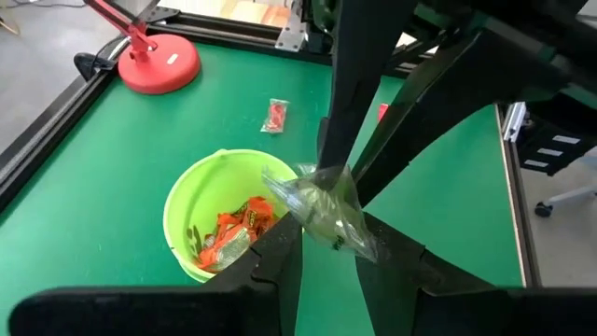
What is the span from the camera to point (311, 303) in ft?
1.219

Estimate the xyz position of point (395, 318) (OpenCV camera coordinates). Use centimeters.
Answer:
(2.2, 3.5, 7.0)

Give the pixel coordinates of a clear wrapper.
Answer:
(321, 207)

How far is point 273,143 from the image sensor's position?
50.1 centimetres

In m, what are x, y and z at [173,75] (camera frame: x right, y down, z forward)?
(-0.232, -0.175, 0.548)

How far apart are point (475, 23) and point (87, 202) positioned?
1.670 feet

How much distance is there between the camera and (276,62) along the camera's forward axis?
2.000 feet

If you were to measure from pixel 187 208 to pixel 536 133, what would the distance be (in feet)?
2.203

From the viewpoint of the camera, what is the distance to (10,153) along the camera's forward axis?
58.27 inches

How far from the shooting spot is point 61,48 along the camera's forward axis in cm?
192.0

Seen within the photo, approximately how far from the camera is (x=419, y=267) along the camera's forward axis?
0.065 meters

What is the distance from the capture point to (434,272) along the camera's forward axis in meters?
0.064

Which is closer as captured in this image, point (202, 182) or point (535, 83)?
point (535, 83)

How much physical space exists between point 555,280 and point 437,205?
1.175 metres

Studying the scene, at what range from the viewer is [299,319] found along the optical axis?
14.23 inches

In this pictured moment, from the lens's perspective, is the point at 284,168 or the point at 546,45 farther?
the point at 284,168

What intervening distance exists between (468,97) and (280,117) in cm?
45.2

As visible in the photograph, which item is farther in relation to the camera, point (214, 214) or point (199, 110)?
point (199, 110)
